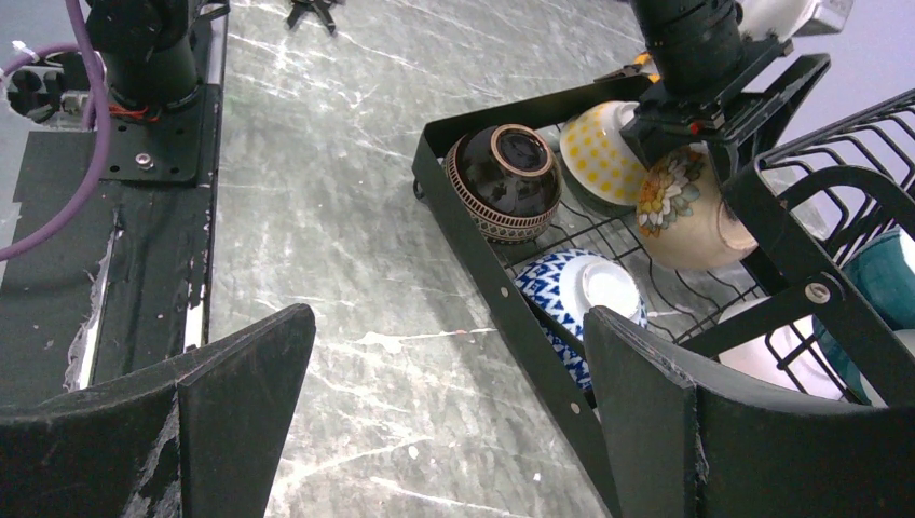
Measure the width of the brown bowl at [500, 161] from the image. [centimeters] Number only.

8.3

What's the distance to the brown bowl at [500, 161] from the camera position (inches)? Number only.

14.5

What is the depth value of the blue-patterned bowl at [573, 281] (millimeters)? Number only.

350

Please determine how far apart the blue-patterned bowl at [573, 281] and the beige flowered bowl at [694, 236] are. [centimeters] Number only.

11.5

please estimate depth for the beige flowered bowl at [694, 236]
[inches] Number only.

14.9

